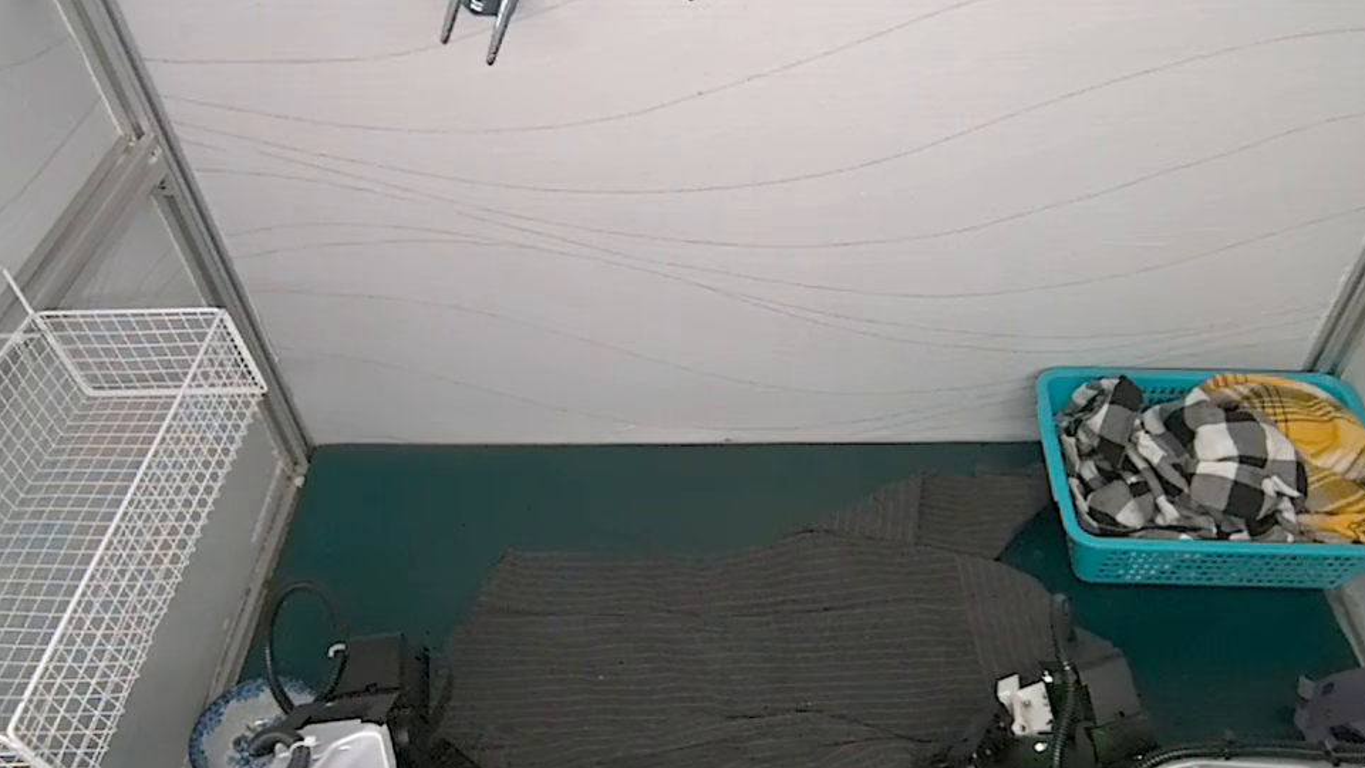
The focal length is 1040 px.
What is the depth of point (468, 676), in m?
1.037
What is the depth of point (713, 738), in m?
0.970
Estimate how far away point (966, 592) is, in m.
1.092
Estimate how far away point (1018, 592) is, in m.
1.087
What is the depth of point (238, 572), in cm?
118.4
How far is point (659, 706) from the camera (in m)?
1.010
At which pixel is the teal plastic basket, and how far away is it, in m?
(1109, 556), 1.057 m
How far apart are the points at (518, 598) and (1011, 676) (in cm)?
50.7
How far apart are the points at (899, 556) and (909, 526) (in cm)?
5.0
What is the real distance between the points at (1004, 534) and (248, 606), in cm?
84.4
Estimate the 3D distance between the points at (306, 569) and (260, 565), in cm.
10.7
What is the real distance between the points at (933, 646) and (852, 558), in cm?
12.7
